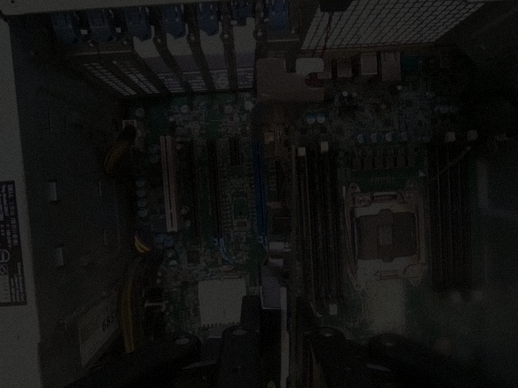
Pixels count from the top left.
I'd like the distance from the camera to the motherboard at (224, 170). I'd estimate 31.9cm.
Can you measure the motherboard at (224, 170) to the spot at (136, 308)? I'd say 14.1cm.
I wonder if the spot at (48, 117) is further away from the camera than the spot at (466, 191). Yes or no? No
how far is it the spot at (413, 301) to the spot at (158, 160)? Close to 27.4cm.
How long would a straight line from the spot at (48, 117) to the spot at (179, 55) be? I get 8.8cm.
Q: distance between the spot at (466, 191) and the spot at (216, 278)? roughly 24.9cm
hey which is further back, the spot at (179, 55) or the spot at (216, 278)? The spot at (216, 278) is further.
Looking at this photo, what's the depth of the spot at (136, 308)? 24.2cm or so.
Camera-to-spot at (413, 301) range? Somewhere near 33.2cm.
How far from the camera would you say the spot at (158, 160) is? 31.3cm, roughly.
